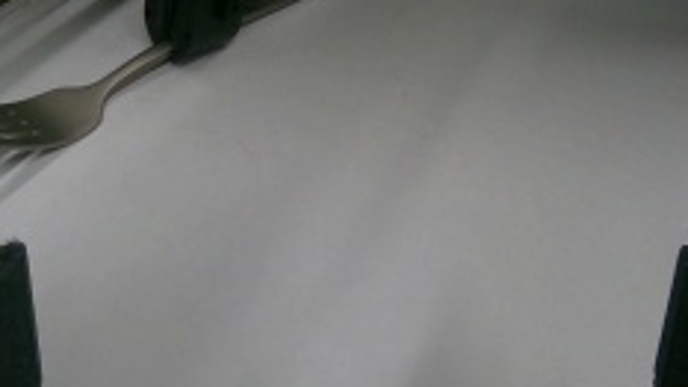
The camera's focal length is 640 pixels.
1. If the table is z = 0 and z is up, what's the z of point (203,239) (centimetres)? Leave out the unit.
0.0
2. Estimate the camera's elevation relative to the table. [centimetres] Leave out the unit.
13.5
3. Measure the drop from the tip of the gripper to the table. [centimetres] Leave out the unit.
4.6
